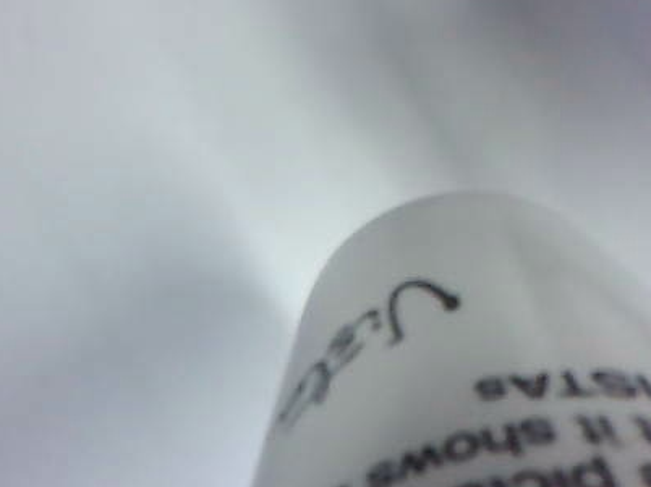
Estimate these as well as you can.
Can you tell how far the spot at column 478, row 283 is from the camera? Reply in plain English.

About 108 millimeters.

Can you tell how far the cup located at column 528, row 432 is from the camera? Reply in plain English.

About 74 millimeters.

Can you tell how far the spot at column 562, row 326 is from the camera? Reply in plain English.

About 95 millimeters.

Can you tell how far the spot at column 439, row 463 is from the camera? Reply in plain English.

About 73 millimeters.

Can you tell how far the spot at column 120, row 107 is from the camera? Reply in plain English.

About 265 millimeters.

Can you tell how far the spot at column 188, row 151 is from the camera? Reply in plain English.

About 269 millimeters.

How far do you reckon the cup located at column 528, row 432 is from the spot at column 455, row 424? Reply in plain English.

It comes to 7 millimeters.

